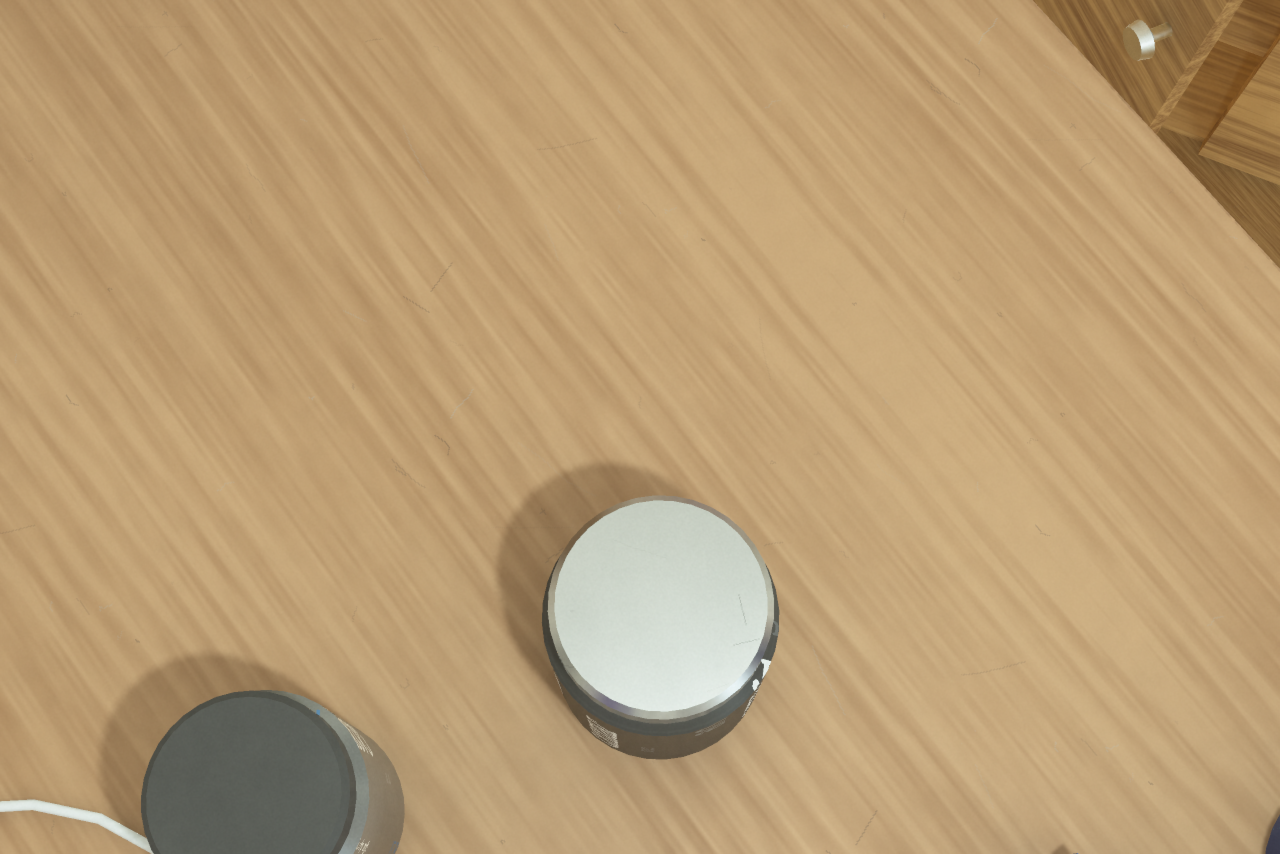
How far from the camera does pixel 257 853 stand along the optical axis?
1.530 ft

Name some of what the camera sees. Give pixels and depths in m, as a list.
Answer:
- jar (660, 625): 0.481 m

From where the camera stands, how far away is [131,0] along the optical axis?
651mm

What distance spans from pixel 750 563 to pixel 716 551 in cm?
1.0

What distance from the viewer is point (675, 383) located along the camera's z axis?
0.61 meters

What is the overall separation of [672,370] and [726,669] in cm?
15.8

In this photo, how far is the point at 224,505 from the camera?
59.6 centimetres

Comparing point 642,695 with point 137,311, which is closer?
point 642,695

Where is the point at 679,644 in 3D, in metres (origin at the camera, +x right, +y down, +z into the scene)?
(0.011, 0.061, 0.480)

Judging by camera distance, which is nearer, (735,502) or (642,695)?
(642,695)

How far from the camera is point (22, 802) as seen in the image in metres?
0.56

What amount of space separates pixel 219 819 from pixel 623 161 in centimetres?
28.4

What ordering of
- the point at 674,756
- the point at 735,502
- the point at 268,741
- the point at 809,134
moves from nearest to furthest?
the point at 268,741, the point at 674,756, the point at 735,502, the point at 809,134

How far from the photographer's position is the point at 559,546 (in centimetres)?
59.1

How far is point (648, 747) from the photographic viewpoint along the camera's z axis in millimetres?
527

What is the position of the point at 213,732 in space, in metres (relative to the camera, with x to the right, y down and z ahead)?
(-0.119, 0.085, 0.475)

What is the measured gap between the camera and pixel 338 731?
1.617ft

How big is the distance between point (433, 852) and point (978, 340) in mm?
260
